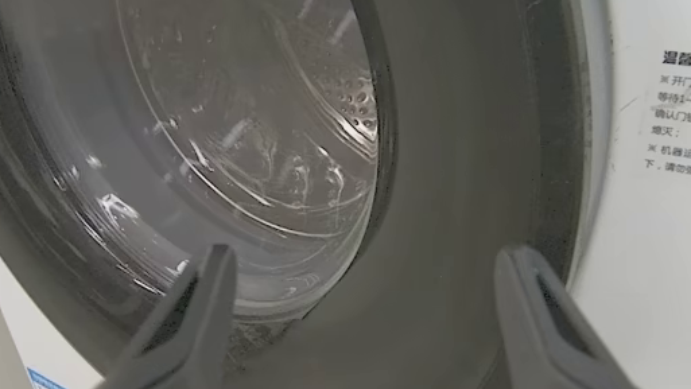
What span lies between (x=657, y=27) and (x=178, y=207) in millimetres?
340

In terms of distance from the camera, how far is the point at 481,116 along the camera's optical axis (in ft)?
0.80

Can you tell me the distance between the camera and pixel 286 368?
1.252 ft

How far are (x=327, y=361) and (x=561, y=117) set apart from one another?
19.6cm

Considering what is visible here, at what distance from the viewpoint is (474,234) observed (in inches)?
10.51

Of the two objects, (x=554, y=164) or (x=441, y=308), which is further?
(x=441, y=308)

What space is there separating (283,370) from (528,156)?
0.21 meters

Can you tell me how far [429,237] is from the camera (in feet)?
0.94

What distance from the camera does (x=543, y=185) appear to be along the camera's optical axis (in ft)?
0.79

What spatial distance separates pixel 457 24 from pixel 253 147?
22.3cm

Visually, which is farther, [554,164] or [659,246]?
[659,246]

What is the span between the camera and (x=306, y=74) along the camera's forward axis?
0.38m

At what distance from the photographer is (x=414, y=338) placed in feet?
1.03

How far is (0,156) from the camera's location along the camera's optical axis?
0.47 metres

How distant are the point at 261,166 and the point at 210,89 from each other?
6.0 cm

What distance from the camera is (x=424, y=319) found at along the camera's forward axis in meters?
0.31

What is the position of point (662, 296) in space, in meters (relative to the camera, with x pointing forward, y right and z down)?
(0.281, 0.135, 0.044)

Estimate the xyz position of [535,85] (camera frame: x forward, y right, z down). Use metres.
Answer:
(0.226, 0.064, -0.037)

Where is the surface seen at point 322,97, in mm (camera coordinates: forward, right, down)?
(378, -14, -55)

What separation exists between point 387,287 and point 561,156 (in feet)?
0.38

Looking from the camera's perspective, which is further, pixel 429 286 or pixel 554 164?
pixel 429 286
